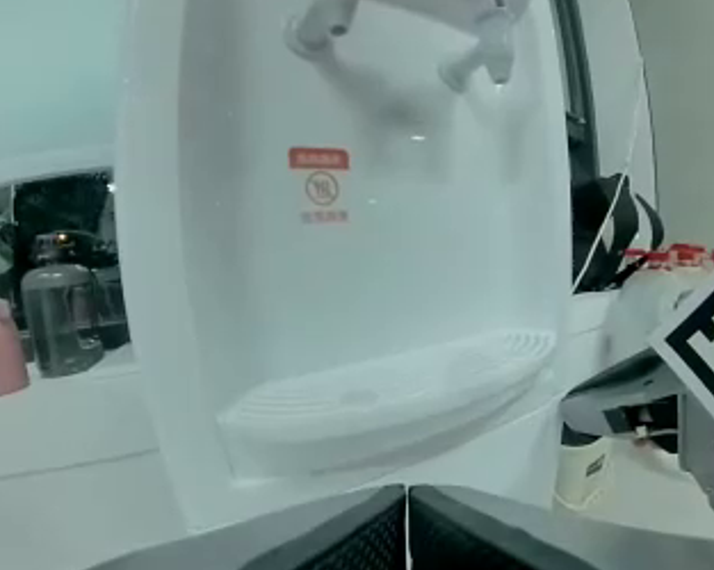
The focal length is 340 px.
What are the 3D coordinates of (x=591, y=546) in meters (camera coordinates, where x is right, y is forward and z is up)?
(0.051, 0.053, -0.058)

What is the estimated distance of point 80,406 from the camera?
37.0 cm

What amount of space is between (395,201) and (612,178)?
104.6cm

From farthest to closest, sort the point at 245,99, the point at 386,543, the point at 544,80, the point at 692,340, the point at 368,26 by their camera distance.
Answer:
the point at 544,80
the point at 368,26
the point at 245,99
the point at 692,340
the point at 386,543

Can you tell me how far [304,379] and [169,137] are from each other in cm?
13.1

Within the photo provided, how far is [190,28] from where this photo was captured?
13.2 cm

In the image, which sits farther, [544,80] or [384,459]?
[544,80]

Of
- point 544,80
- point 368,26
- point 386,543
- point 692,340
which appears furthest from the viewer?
point 544,80

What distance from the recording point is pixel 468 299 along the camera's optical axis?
0.23m

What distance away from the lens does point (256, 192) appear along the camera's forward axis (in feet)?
0.56

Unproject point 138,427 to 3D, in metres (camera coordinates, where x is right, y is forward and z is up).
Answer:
(-0.293, 0.399, -0.181)

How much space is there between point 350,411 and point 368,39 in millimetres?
215

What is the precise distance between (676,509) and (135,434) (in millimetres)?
920

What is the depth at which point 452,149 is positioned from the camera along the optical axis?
22.2 centimetres

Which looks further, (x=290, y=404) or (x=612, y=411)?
(x=612, y=411)

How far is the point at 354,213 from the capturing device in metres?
0.20

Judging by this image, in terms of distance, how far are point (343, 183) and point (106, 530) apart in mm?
558

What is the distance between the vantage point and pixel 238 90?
0.16 metres

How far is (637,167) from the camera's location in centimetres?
103.7

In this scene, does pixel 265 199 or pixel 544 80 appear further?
pixel 544 80

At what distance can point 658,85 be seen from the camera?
3.082 feet

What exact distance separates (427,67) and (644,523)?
763 millimetres

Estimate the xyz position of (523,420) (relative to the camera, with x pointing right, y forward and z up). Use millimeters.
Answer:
(121, 220, -99)
